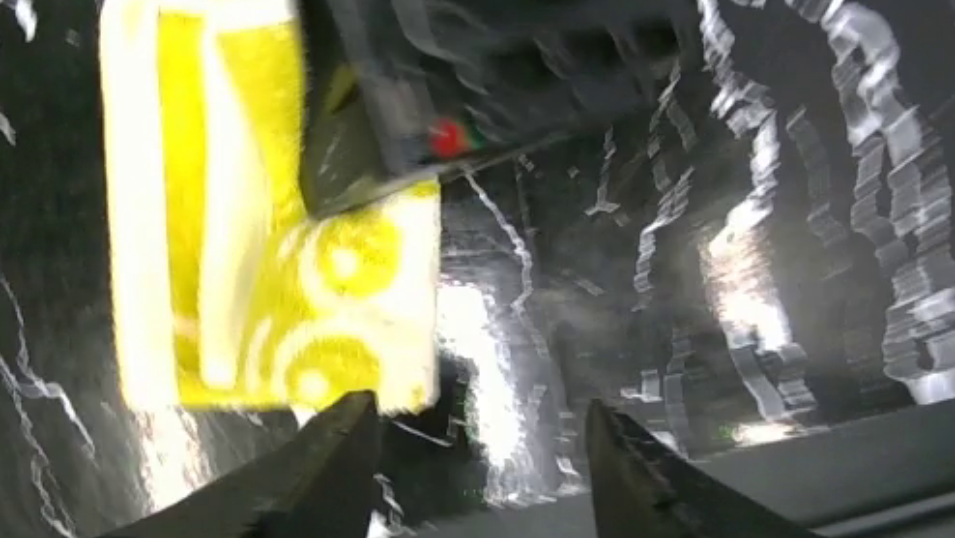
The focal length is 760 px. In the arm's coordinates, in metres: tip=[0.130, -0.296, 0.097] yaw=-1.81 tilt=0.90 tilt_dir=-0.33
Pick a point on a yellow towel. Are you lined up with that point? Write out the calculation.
Yellow towel: at (248, 304)
Where the gripper would land, going straight down: (450, 393)
Error right in the picture ≈ -0.059 m
Error up in the picture ≈ 0.026 m
Picture right, in the arm's axes = (cos(yaw), sin(yaw)) = (cos(-1.81), sin(-1.81)) = (-0.237, -0.972)
Picture up, in the arm's axes = (-sin(yaw), cos(yaw)) = (0.972, -0.237)
Move = error right × picture right + error up × picture up = -0.059 × (-0.237, -0.972) + 0.026 × (0.972, -0.237) = (0.039, 0.051) m
New position = tip + move = (0.130, -0.296) + (0.039, 0.051) = (0.169, -0.245) m
Length of the move = √(0.039² + 0.051²) = 0.064 m
Lined up (within 0.02 m)? 0.064 ≥ 0.02, so no
